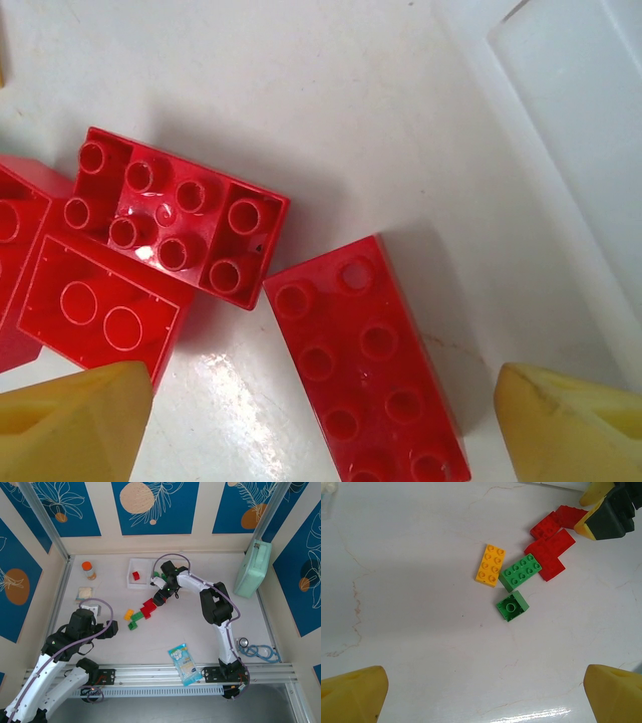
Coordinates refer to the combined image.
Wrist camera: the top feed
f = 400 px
### Is the gap between the fingertips and the upturned red brick at column 176, row 215 smaller than 4.1 inches?
yes

### Operator check: the red eight-stud brick at column 366, row 363 left or right of TCP?
right

